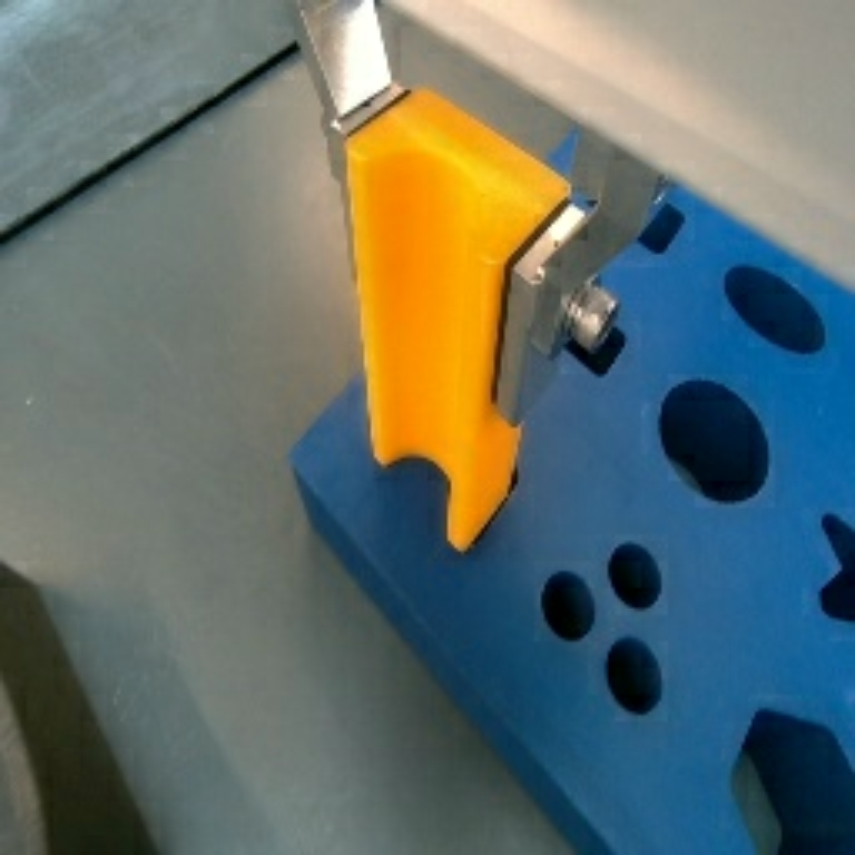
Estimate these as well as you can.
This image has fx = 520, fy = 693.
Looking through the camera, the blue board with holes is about 18.0 centimetres away.
